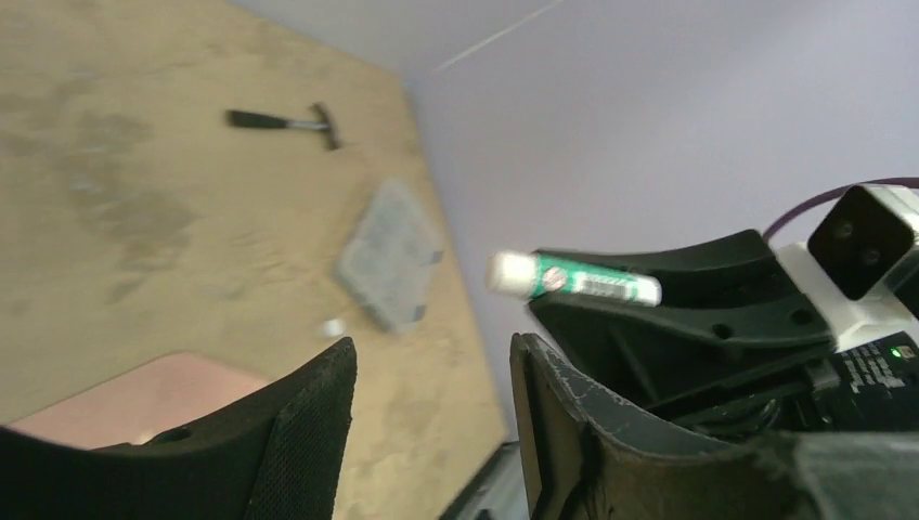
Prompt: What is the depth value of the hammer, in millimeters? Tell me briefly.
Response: Maybe 519 mm.

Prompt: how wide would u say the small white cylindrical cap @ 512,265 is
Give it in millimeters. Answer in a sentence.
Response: It measures about 19 mm.

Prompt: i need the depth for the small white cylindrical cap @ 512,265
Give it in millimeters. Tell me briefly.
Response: 184 mm, roughly.

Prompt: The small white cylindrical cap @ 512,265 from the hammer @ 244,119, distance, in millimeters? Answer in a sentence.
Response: It's about 458 mm.

